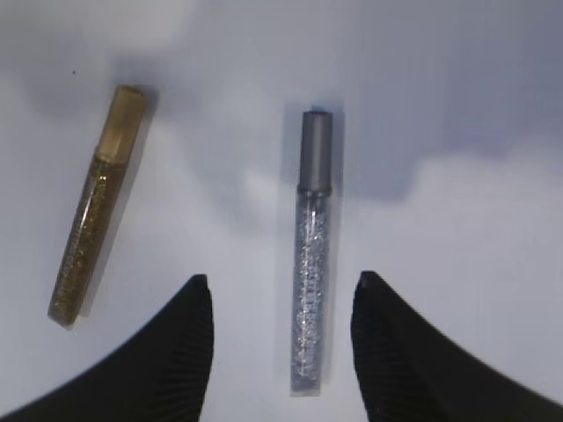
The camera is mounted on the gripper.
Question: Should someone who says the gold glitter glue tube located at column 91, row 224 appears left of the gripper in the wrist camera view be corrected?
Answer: no

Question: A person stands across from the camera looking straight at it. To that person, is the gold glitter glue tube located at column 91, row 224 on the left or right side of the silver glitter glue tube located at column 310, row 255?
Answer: right

